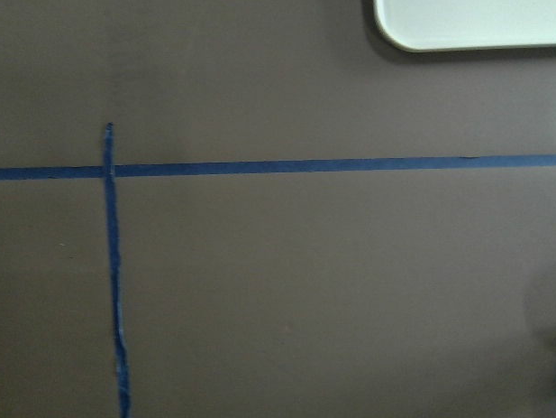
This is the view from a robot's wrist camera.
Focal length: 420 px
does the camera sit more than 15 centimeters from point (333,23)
yep
